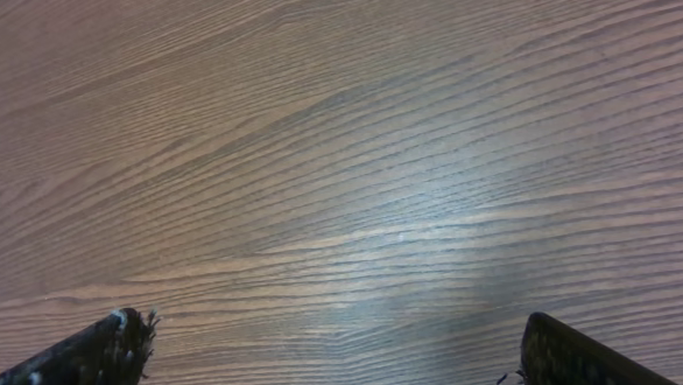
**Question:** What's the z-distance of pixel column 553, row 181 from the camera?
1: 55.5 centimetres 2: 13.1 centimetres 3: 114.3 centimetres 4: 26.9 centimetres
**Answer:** 4: 26.9 centimetres

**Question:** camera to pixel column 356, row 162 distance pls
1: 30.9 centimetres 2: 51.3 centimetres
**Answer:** 1: 30.9 centimetres

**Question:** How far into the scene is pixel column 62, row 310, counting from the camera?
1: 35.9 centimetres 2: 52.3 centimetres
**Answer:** 1: 35.9 centimetres

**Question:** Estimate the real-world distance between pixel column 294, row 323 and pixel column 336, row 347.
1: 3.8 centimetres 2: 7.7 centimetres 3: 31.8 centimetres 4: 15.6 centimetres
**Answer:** 1: 3.8 centimetres

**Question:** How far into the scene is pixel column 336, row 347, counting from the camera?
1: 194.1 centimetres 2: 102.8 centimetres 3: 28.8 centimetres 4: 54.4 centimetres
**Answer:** 3: 28.8 centimetres

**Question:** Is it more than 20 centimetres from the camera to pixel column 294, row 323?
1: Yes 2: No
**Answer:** 1: Yes

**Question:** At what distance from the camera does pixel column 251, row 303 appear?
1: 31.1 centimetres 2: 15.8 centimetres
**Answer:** 1: 31.1 centimetres

